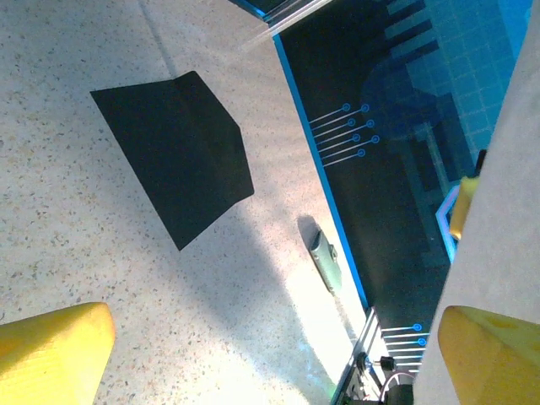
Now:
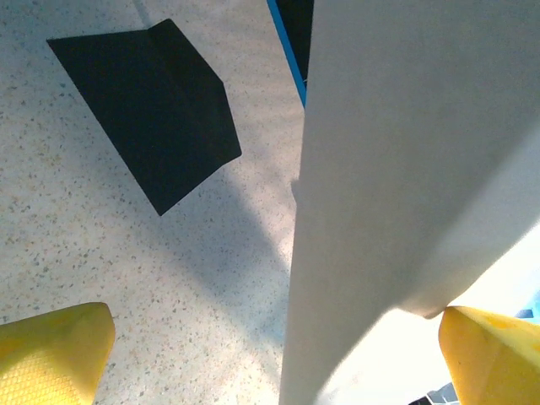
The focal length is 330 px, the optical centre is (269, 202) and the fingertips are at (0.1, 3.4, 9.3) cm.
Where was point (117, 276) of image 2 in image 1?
[140, 308]
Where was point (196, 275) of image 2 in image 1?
[210, 308]
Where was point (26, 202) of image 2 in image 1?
[65, 236]
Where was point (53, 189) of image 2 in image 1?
[88, 225]
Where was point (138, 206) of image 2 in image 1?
[160, 241]
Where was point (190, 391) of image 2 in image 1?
out of view
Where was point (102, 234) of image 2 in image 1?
[128, 267]
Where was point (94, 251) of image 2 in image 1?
[120, 284]
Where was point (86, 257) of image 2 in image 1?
[113, 289]
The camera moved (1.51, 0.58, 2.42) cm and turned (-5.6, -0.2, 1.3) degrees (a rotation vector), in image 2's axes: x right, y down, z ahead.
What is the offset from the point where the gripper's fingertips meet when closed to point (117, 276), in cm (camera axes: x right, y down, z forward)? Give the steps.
Match in image 1: (140, 308)
Lens distortion: small
Without the rotation = (140, 308) rotated by (5.6, 0.2, -1.3) degrees = (147, 276)
Parallax in x = 147 - 117 = 30 px
Pixels from centre = 147 - 269 = -122 px
Depth = (focal length * move right - pixels from centre * move ahead) / parallax = (330 * 1.51 - (-122) * 2.42) / 30 = (498.3 - (-295.24)) / 30 = 793.54 / 30 = 26.5 cm
Right of the camera ~ -12.3 cm
Down from the camera ~ 6.0 cm
From the fingertips = (right, down, depth) - fingertips = (-12.3, 6.0, 26.5) - (0.1, 3.4, 9.3) = (-12.4, 2.6, 17.2) cm
Between the fingers? no
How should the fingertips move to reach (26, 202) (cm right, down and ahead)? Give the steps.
Match in image 1: (65, 236)
Lens distortion: small
Without the rotation = (65, 236) rotated by (5.6, 0.2, -1.3) degrees = (68, 208)
Parallax in x = 68 - 26 = 42 px
Pixels from centre = 68 - 269 = -201 px
Depth = (focal length * move right - pixels from centre * move ahead) / parallax = (330 * 1.51 - (-201) * 2.42) / 42 = (498.3 - (-486.42)) / 42 = 984.72 / 42 = 23.4 cm
Right of the camera ~ -17.5 cm
Down from the camera ~ 0.0 cm
From the fingertips = (right, down, depth) - fingertips = (-17.5, 0.0, 23.4) - (0.1, 3.4, 9.3) = (-17.6, -3.4, 14.1) cm
Between the fingers? no
